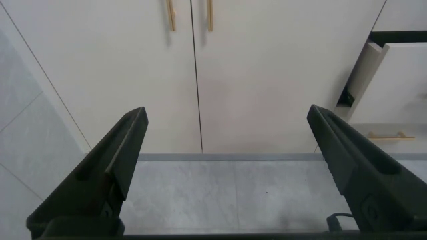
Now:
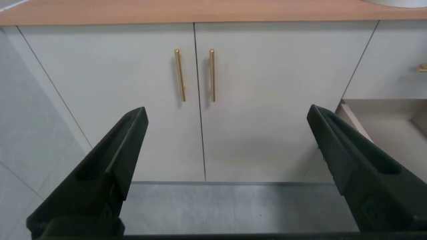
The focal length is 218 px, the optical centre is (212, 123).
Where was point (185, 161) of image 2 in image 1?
[178, 124]
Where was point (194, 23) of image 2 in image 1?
out of view
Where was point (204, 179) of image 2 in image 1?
[201, 151]
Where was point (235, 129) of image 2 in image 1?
[238, 77]
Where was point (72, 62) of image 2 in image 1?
out of view
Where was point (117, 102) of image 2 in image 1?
[92, 37]
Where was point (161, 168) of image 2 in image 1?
[150, 134]
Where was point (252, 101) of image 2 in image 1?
[259, 34]
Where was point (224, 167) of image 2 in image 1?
[224, 132]
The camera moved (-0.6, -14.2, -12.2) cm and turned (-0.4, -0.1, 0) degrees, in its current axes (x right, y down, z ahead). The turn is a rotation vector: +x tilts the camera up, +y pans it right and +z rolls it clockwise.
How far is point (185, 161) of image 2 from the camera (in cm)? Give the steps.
Match in image 1: (178, 124)
Lens distortion: small
Corrected for the turn = (178, 124) rotated by (0.4, 0.1, 0) degrees = (178, 122)
Shift in y = 122 - 161 = -39 px
Pixels from centre = 122 - 123 = -1 px
Depth = (focal length * move down - pixels from centre * move ahead) / shift = (218 * (-14.2) - (-1) * (-12.2)) / (-39) = (-3095.6 - 12.2) / (-39) = -3107.8 / (-39) = 79.7 cm
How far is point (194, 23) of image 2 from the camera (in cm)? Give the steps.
Match in image 1: out of view, so can't triangulate
Estimated depth ≈ 46.2 cm
